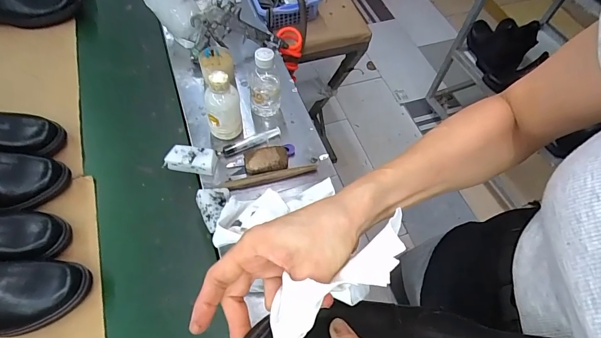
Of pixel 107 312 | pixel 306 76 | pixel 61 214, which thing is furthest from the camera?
pixel 306 76

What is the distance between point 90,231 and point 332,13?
0.752 m

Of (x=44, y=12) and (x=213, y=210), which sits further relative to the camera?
(x=44, y=12)

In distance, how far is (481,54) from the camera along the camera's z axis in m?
1.350

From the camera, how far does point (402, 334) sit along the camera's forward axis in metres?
0.267

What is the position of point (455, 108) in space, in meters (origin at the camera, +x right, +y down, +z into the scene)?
(0.788, -0.309, 1.750)

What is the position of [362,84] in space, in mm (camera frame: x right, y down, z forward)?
(328, -446, 1812)

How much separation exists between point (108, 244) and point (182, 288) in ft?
0.483

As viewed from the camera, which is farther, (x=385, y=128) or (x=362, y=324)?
(x=385, y=128)

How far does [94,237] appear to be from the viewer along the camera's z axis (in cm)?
55.8

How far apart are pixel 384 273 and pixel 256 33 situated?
0.640m

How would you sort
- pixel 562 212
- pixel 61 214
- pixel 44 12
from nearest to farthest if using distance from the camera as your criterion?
pixel 562 212
pixel 61 214
pixel 44 12

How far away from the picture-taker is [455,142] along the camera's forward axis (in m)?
0.311

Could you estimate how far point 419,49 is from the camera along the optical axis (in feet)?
6.776

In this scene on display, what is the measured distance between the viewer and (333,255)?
0.761 ft

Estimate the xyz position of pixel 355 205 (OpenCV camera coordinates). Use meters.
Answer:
(0.041, 0.027, 0.256)

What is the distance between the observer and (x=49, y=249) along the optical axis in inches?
20.16

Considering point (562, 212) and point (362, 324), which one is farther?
point (362, 324)

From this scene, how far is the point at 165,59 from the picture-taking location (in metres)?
0.744

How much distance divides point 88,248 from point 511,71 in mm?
1504

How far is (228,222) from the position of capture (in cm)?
47.1

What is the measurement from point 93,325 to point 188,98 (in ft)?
1.389

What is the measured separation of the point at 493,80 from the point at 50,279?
4.632 ft
